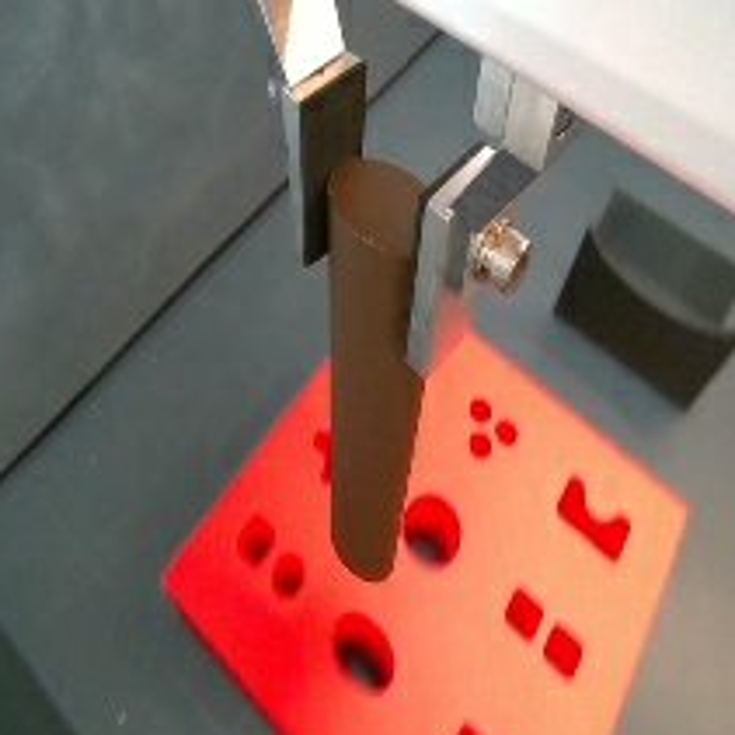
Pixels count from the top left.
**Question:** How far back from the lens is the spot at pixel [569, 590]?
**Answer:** Approx. 31.5 centimeters

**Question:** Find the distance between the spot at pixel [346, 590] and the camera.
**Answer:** Approx. 30.4 centimeters

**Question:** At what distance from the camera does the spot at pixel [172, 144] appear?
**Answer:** Approx. 43.4 centimeters

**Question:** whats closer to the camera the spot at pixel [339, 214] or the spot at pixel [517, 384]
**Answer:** The spot at pixel [339, 214]

